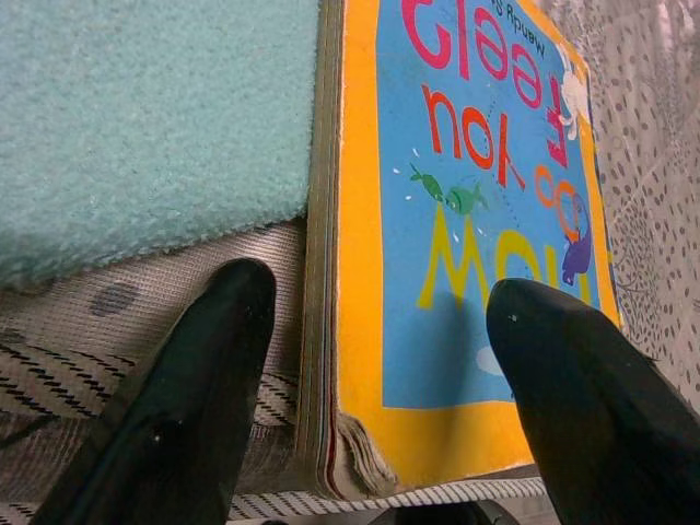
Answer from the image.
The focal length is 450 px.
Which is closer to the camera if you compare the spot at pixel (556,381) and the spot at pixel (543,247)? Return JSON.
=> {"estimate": "spot at pixel (556,381)"}
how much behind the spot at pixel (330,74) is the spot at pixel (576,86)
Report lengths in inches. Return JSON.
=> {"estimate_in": 3.7}
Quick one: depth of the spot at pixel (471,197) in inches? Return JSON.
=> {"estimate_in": 5.2}
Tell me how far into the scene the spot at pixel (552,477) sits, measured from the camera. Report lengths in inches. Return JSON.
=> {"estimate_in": 3.0}
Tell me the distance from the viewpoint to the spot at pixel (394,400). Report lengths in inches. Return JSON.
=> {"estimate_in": 3.8}
